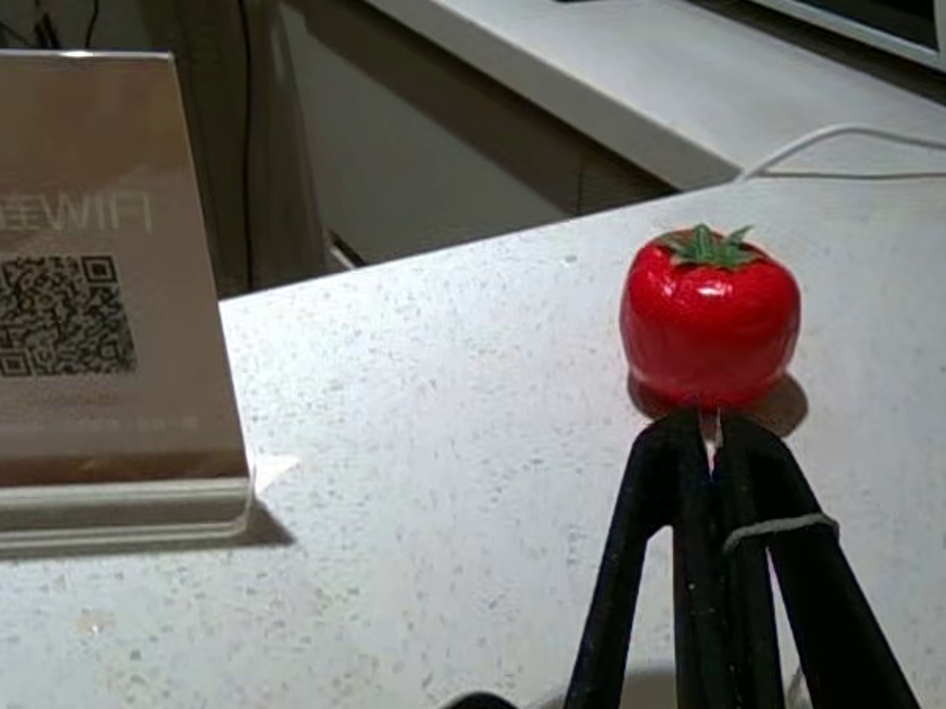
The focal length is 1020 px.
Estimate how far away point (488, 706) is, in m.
0.22
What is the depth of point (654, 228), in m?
0.57
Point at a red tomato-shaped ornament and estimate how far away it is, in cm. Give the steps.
Position in the image: (714, 300)
Opposite edges: (623, 308), (798, 325)
Size in the image = sqrt((798 - 623)**2 + (325 - 308)**2) = 176 px
True size ~ 7.2 cm
Distance = focal length * true size / size in the image = 1020 * 7.2 / 176 = 41.7 cm
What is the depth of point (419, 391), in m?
0.44
